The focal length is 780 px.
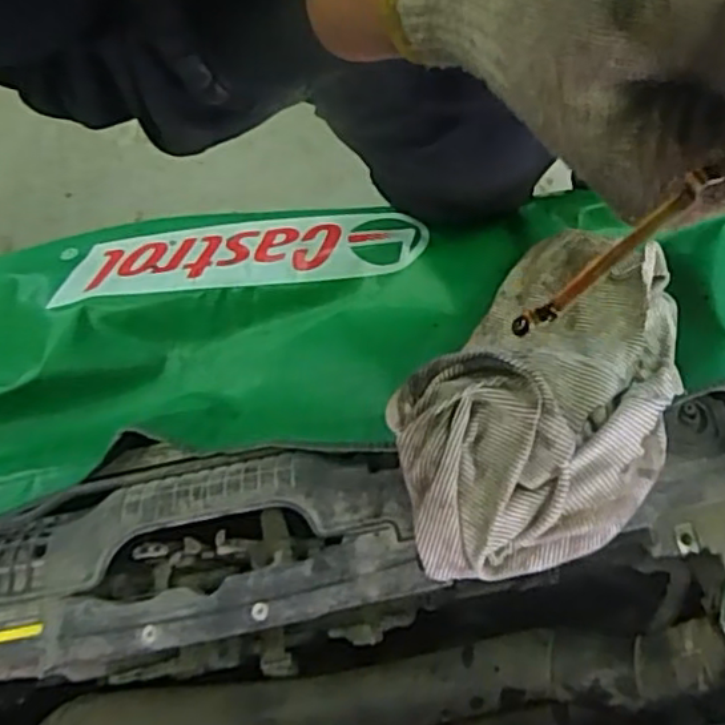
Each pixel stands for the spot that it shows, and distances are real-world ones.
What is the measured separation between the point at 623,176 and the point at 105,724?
2.007 feet

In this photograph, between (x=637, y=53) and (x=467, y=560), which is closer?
(x=637, y=53)

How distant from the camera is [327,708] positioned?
644 millimetres

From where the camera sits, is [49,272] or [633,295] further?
[49,272]

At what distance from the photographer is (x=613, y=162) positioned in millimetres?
190

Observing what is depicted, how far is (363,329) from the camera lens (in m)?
0.771

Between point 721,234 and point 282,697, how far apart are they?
0.543 metres

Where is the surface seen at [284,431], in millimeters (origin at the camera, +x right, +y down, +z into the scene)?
(-60, 48, 664)

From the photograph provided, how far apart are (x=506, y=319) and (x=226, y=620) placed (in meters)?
0.299

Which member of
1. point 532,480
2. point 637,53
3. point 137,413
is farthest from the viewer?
point 137,413

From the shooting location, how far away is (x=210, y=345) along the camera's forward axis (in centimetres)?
79.0

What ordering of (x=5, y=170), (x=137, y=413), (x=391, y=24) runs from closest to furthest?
(x=391, y=24)
(x=137, y=413)
(x=5, y=170)

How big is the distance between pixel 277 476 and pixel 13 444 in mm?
289

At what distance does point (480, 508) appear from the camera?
0.550 metres

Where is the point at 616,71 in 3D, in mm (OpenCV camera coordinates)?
(59, -67, 167)

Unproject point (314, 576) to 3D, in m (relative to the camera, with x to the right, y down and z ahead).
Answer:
(-0.029, 0.139, 0.594)

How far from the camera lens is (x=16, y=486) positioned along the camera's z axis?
71.0 cm

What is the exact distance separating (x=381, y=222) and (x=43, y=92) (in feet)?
1.688

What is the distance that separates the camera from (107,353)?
0.787m

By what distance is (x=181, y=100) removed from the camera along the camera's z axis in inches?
11.81

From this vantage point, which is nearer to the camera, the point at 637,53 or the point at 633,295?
the point at 637,53

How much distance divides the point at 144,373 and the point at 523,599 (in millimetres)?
455

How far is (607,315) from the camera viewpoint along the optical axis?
601mm
